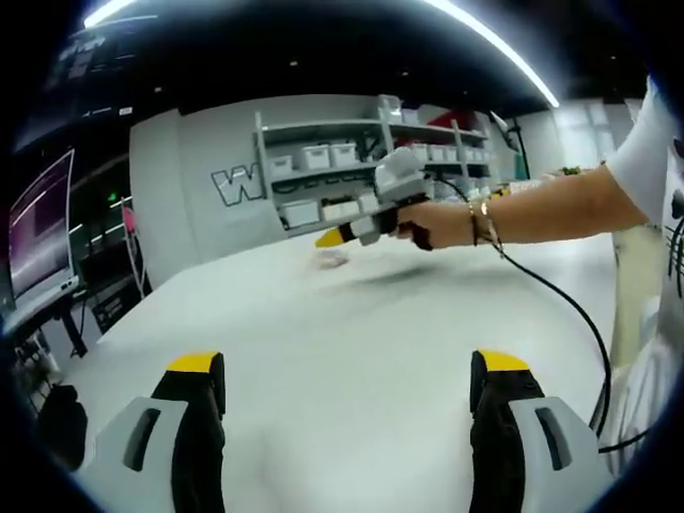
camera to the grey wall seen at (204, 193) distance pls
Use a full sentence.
The camera sees the grey wall seen at (204, 193) at a depth of 241.5 centimeters.

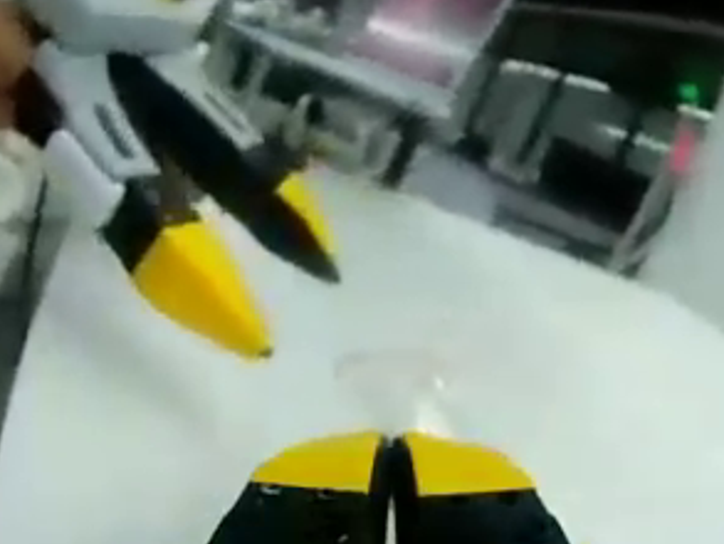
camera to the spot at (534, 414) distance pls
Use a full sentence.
The camera sees the spot at (534, 414) at a depth of 30.7 centimeters.

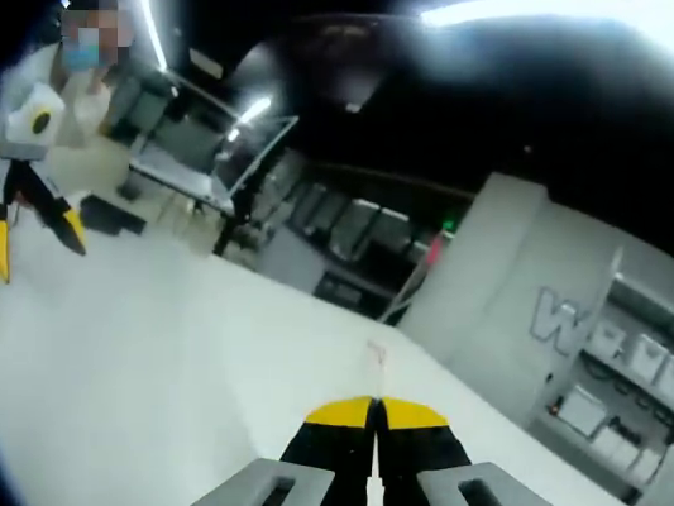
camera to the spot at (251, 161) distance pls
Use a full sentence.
The camera sees the spot at (251, 161) at a depth of 59.5 centimeters.

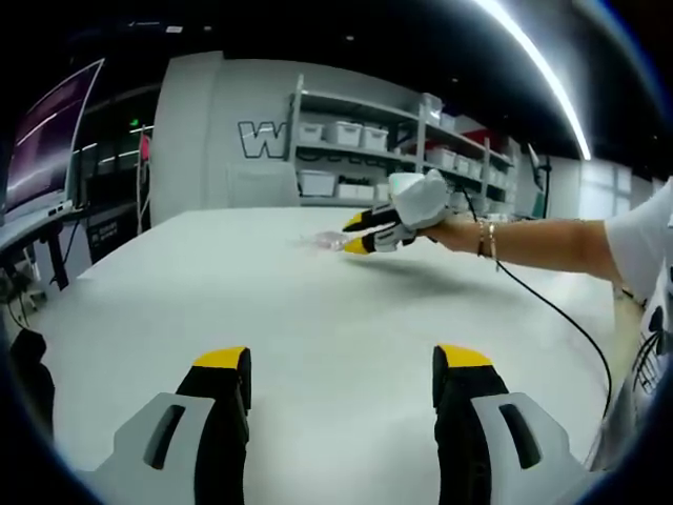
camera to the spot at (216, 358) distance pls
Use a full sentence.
The camera sees the spot at (216, 358) at a depth of 8.7 centimeters.

